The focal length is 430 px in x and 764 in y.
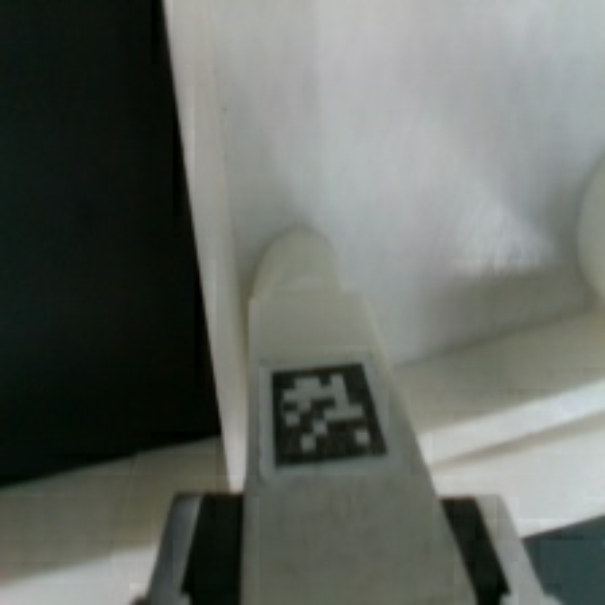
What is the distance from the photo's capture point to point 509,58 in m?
0.138

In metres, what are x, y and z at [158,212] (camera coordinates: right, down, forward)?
(-0.049, -0.016, 0.140)

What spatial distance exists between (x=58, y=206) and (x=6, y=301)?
0.027 metres

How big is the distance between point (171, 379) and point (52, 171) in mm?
54

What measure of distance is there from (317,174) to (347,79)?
1.9 centimetres

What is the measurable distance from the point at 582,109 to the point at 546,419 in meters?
0.060

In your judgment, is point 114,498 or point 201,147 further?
point 114,498

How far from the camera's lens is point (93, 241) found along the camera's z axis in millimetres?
140

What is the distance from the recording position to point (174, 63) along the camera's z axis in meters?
0.108

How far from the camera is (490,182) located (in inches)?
5.78

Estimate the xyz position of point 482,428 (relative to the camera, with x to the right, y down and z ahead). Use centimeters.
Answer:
(5.6, 2.4, 13.7)

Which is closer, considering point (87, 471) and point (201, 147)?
point (201, 147)

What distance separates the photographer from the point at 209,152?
0.115m

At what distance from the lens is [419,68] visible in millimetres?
136

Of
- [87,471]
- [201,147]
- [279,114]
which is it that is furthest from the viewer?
[87,471]

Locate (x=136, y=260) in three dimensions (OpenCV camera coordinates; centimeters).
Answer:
(-5.7, -0.7, 14.3)

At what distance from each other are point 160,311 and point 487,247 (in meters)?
0.116

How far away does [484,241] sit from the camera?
0.152 m

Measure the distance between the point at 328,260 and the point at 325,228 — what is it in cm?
1.0

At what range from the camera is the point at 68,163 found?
13.4 centimetres

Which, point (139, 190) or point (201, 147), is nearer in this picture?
point (201, 147)

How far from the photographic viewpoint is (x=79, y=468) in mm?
159

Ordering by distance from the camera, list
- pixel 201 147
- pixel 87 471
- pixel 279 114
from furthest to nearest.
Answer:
pixel 87 471
pixel 279 114
pixel 201 147
